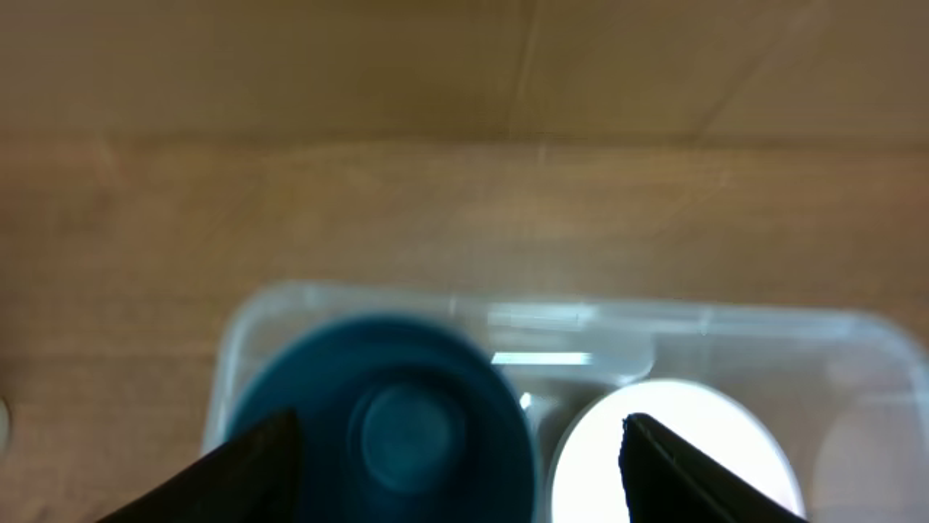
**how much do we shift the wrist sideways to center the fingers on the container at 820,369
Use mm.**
About 243 mm to the right, I think.

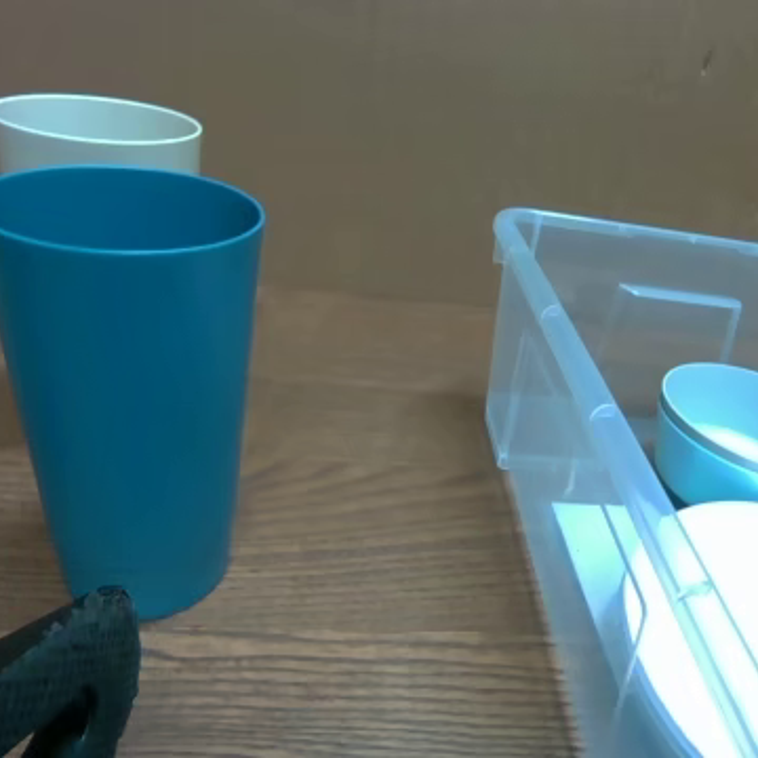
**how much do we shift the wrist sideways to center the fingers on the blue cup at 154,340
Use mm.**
About 101 mm to the left, I think.

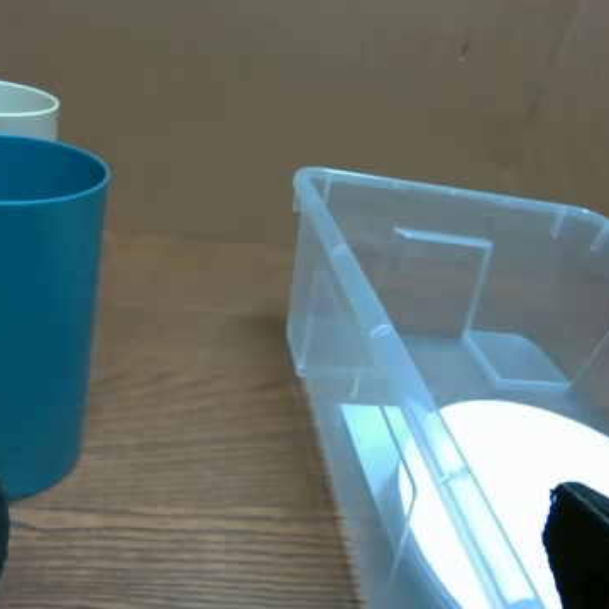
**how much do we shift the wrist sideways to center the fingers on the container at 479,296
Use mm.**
About 178 mm to the right, I think.

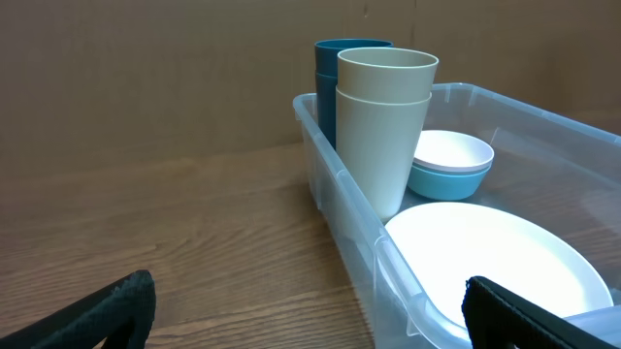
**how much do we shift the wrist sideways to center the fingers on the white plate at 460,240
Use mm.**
About 157 mm to the right, I think.

